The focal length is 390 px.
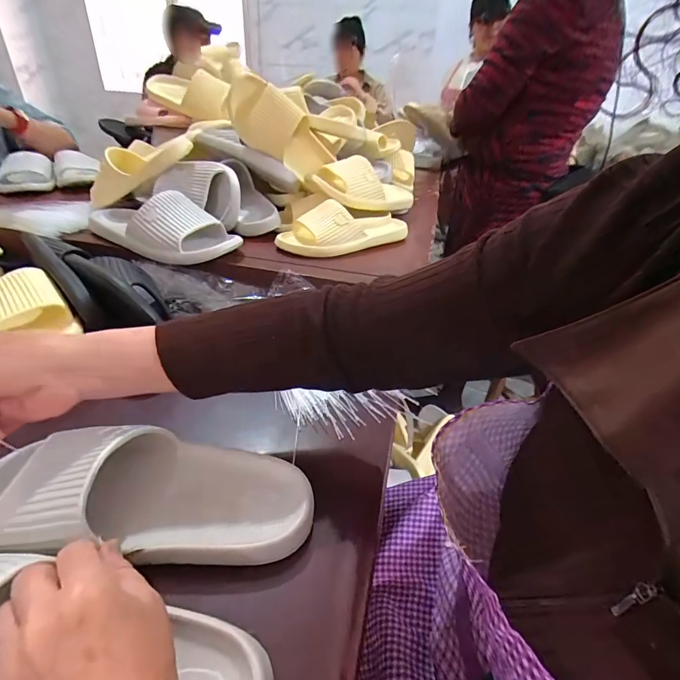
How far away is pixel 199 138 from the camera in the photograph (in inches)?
28.63

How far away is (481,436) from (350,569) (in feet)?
0.484

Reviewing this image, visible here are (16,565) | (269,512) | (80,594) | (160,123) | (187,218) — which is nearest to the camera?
(80,594)

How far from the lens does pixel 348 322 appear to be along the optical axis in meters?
0.334

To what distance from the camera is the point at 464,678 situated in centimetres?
34.5

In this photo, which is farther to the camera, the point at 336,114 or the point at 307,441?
the point at 336,114

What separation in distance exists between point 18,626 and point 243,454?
175mm

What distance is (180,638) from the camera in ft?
0.820

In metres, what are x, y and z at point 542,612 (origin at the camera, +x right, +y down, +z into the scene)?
(0.116, 0.156, 0.223)

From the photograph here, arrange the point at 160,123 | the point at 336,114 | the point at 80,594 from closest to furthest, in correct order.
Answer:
the point at 80,594
the point at 336,114
the point at 160,123

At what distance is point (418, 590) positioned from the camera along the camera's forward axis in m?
0.467

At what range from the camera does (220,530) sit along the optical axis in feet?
1.002

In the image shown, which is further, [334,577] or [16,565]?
[334,577]

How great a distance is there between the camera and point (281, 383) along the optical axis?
1.165 ft

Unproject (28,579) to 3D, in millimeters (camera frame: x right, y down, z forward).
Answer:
(-179, 137, 223)

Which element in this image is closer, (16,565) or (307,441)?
(16,565)

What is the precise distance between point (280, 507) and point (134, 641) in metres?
0.139

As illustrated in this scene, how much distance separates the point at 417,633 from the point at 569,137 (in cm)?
121.4

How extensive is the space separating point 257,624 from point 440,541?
295 mm

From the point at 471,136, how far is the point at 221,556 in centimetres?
126.5

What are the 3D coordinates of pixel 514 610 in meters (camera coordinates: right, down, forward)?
(0.107, 0.165, 0.238)

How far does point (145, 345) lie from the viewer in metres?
0.316

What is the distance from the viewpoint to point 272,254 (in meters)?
0.637
